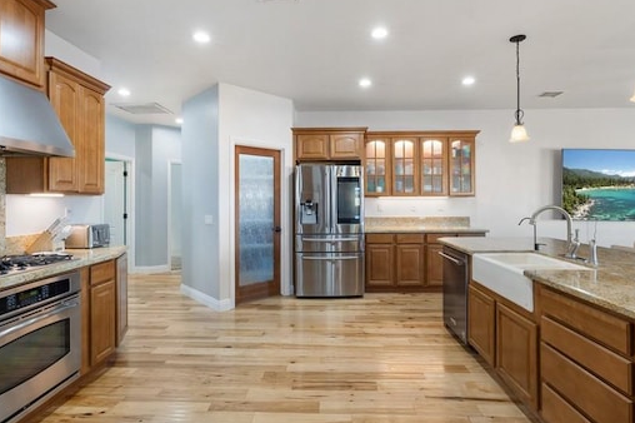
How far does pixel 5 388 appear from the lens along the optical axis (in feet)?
6.18

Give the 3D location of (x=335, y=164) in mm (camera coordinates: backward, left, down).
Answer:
(-5163, -271, -688)

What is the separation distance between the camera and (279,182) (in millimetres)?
4982

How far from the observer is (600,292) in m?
1.52

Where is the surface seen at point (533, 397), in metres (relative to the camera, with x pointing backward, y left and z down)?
(-1.97, -1.23, 1.06)

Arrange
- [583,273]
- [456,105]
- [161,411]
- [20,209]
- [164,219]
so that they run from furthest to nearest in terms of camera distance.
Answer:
[164,219] > [456,105] > [20,209] > [161,411] > [583,273]

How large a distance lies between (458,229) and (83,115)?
180 inches

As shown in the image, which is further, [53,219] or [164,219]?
[164,219]

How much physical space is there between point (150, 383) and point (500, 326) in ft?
8.31

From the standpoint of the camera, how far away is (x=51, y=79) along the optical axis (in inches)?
105

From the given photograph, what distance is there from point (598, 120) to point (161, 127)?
7.46 m

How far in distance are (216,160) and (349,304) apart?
8.15ft

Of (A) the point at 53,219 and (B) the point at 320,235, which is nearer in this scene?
(A) the point at 53,219

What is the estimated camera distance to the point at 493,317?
2509mm

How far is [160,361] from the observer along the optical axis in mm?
2963

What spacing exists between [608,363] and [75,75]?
3.84 metres

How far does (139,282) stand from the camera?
587 centimetres

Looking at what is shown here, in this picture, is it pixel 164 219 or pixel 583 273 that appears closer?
pixel 583 273

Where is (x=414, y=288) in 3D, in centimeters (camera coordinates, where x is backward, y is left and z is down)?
(-509, -141, 112)

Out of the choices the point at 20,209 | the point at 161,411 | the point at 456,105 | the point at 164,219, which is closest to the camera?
the point at 161,411

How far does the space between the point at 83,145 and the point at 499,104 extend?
533cm

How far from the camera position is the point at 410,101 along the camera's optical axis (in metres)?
5.17

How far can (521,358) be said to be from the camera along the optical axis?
6.90 feet
